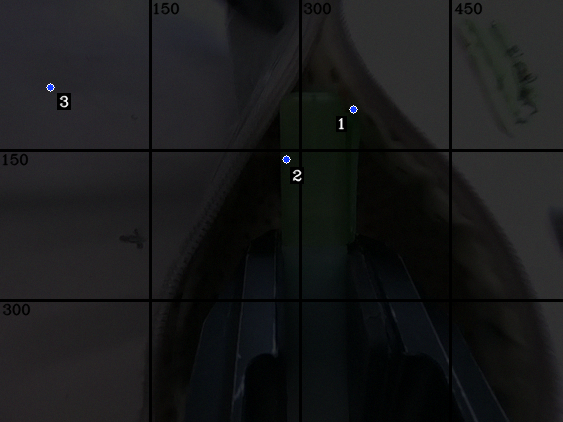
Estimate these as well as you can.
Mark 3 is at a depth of 0.133 meters.
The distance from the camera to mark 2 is 0.082 meters.
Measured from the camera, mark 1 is 0.083 meters away.
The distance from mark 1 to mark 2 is 0.020 meters.
